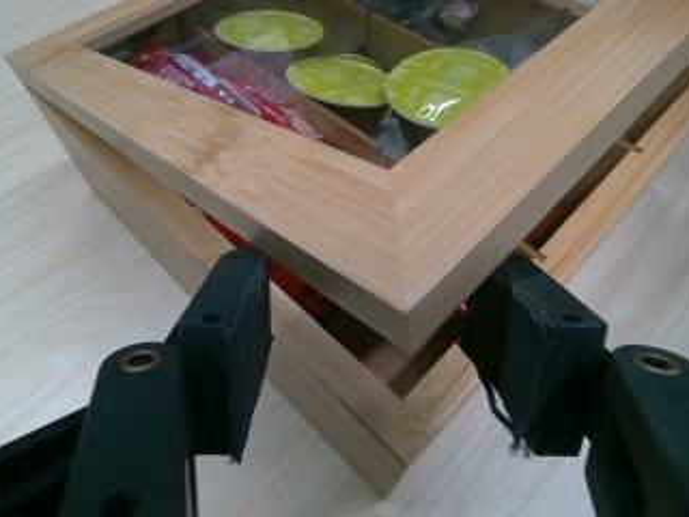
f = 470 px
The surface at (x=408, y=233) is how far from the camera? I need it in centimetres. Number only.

8.4

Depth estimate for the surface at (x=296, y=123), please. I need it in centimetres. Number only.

19.1

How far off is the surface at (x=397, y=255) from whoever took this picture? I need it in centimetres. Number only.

8.1

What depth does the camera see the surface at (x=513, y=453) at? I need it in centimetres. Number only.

19.0

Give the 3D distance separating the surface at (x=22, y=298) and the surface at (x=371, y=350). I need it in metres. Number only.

0.176

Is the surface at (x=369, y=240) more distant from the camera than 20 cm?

no

